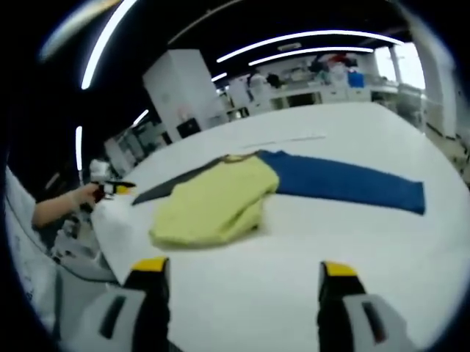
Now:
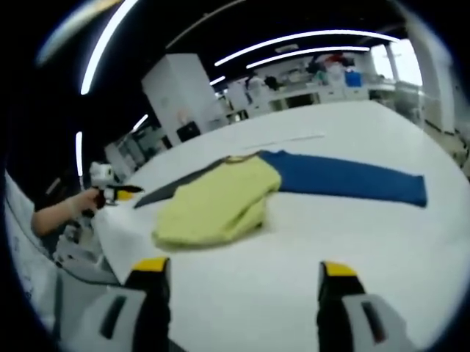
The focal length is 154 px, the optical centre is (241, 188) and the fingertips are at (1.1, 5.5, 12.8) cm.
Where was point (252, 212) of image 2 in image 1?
[249, 214]
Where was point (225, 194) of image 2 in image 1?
[223, 194]
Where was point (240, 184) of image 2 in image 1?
[237, 184]
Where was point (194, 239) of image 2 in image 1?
[191, 239]
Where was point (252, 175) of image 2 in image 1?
[250, 175]
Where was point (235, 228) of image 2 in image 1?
[231, 229]
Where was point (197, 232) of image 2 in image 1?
[194, 232]
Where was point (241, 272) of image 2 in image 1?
[236, 273]
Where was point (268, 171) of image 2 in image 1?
[266, 171]
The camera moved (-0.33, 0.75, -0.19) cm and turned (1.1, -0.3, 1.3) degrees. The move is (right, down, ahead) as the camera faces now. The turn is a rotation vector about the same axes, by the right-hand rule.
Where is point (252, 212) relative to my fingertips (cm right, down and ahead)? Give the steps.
In image 1: (249, 214)
Lens distortion: small
With the camera's turn undone = (249, 214) rotated by (-1.1, 0.3, -1.3) degrees = (250, 217)
Shift in y = 217 - 212 = 5 px, too small to triangulate
Depth: about 26.1 cm
Right of the camera = (x - centre x) * depth / focal length = (252 - 241) * 26.1 / 154 = 1.9 cm
Down from the camera = (y - centre y) * depth / focal length = (212 - 188) * 26.1 / 154 = 4.1 cm
Offset = (right, down, depth) - fingertips = (1.9, 4.1, 26.1) - (1.1, 5.5, 12.8) = (0.8, -1.4, 13.3) cm
Would closing now pinch that exact spot? no
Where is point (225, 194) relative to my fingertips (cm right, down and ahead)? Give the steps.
In image 1: (223, 194)
Lens distortion: small
With the camera's turn undone = (223, 194) rotated by (-1.1, 0.3, -1.3) degrees = (224, 197)
Shift in y = 197 - 194 = 3 px, too small to triangulate
Depth: about 34.2 cm
Right of the camera = (x - centre x) * depth / focal length = (225 - 241) * 34.2 / 154 = -3.6 cm
Down from the camera = (y - centre y) * depth / focal length = (194 - 188) * 34.2 / 154 = 1.3 cm
Offset = (right, down, depth) - fingertips = (-3.6, 1.3, 34.2) - (1.1, 5.5, 12.8) = (-4.7, -4.2, 21.4) cm
Would closing now pinch that exact spot? no
